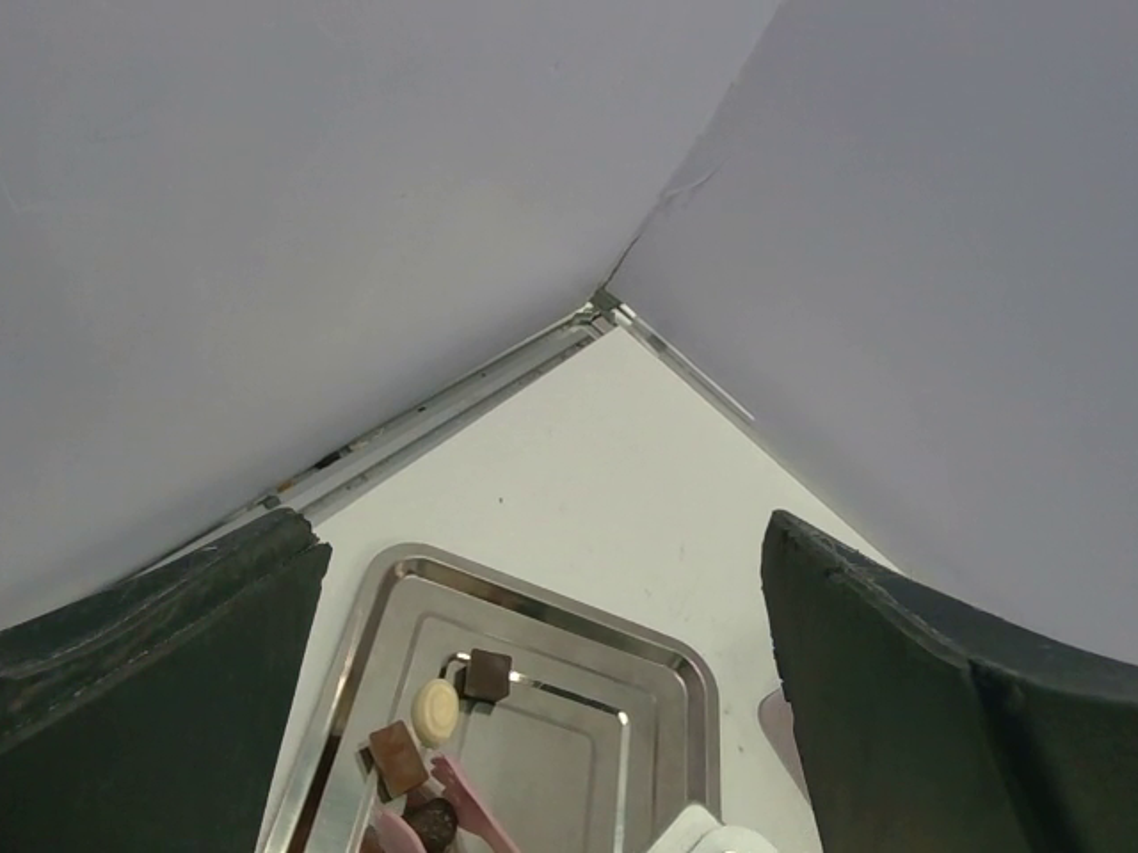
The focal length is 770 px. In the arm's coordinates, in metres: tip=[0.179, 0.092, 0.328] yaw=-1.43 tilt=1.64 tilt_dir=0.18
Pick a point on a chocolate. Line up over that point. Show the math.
Chocolate: at (393, 750)
Going straight down, the gripper lands: below the image
Offset right in the image ≈ 0.050 m
Offset up in the image ≈ 0.074 m
Image right, in the arm's axes = (cos(yaw), sin(yaw)) = (cos(-1.43), sin(-1.43)) = (0.140, -0.990)
Image up, in the arm's axes = (-sin(yaw), cos(yaw)) = (0.990, 0.140)
Move = offset right × image right + offset up × image up = 0.050 × (0.140, -0.990) + 0.074 × (0.990, 0.140) = (0.080, -0.039) m
New position = tip + move = (0.179, 0.092) + (0.080, -0.039) = (0.259, 0.053) m
Length of the move = √(0.080² + (-0.039)²) = 0.089 m
Lined up before moving (within 0.02 m)? 0.089 ≥ 0.02, so no
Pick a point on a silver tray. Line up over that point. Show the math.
Silver tray: at (587, 754)
Going straight down, the gripper lands: below the image
Offset right in the image ≈ 0.175 m
Offset up in the image ≈ 0.098 m
Image right, in the arm's axes = (cos(yaw), sin(yaw)) = (cos(-1.43), sin(-1.43)) = (0.140, -0.990)
Image up, in the arm's axes = (-sin(yaw), cos(yaw)) = (0.990, 0.140)
Move = offset right × image right + offset up × image up = 0.175 × (0.140, -0.990) + 0.098 × (0.990, 0.140) = (0.122, -0.160) m
New position = tip + move = (0.179, 0.092) + (0.122, -0.160) = (0.301, -0.068) m
Length of the move = √(0.122² + (-0.160)²) = 0.201 m
Lined up before moving (within 0.02 m)? 0.201 ≥ 0.02, so no
